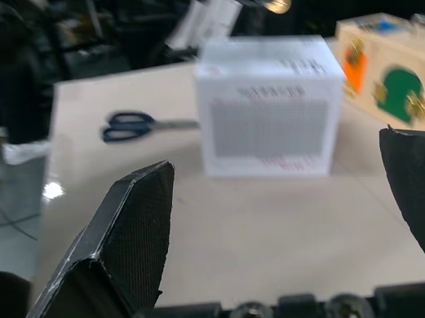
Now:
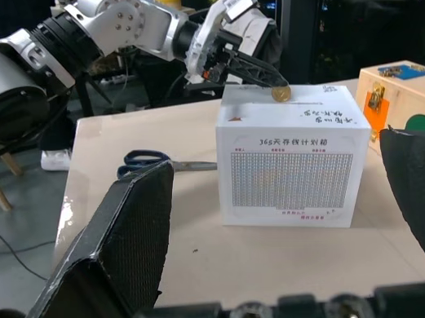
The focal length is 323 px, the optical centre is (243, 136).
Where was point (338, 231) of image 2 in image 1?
[317, 179]
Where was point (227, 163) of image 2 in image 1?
[208, 115]
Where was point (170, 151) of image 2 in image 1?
[153, 111]
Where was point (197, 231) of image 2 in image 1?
[182, 183]
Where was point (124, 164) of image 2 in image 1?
[107, 124]
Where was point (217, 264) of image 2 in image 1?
[201, 212]
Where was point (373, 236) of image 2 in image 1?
[350, 183]
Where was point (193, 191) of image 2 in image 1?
[177, 147]
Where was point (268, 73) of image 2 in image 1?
moved
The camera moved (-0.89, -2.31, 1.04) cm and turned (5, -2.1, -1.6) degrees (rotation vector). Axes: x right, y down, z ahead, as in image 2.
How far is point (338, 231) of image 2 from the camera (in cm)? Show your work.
In image 1: (317, 179)
Lens distortion: small
With the camera's turn undone = (317, 179) rotated by (-5, 2.1, 1.6) degrees = (329, 211)
Shift in y = 211 - 231 = -20 px
Pixels from centre = 211 - 136 = 75 px
Depth = (focal length * move down - pixels from centre * move ahead) / shift = (323 * (-2.31) - 75 * 1.04) / (-20) = (-746.13 - 78) / (-20) = -824.13 / (-20) = 41.2 cm
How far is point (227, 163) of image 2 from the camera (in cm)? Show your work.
In image 1: (208, 115)
Lens distortion: small
With the camera's turn undone = (208, 115) rotated by (-5, 2.1, 1.6) degrees = (220, 142)
Shift in y = 142 - 163 = -21 px
Pixels from centre = 142 - 136 = 6 px
Depth = (focal length * move down - pixels from centre * move ahead) / shift = (323 * (-2.31) - 6 * 1.04) / (-21) = (-746.13 - 6.24) / (-21) = -752.37 / (-21) = 35.8 cm
